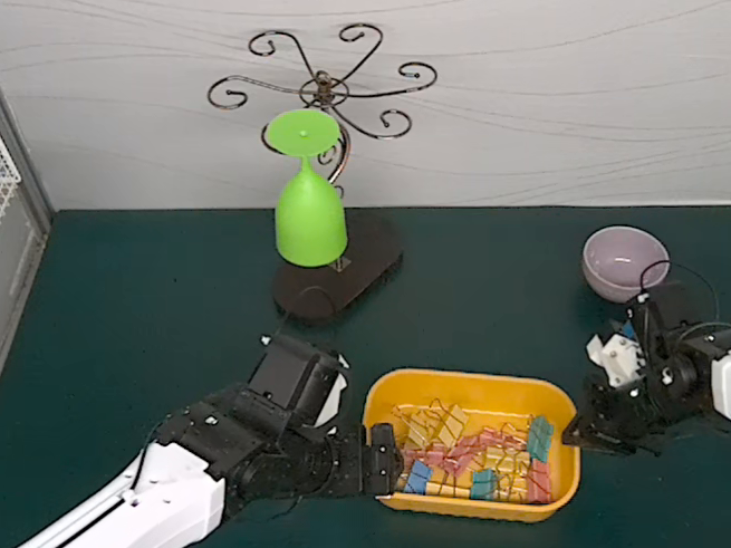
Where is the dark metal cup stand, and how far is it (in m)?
(375, 251), 1.183 m
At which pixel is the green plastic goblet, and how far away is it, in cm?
(311, 211), 91.4 cm
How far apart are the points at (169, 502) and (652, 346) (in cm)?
48.1
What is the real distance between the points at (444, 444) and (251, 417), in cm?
37.1
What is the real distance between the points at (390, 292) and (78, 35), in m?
0.522
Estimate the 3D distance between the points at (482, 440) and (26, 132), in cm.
75.5
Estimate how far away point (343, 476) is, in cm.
74.0
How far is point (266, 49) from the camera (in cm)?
96.1
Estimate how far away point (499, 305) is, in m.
1.174
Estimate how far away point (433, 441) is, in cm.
97.0
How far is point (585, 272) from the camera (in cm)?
111.0
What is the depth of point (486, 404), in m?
1.004
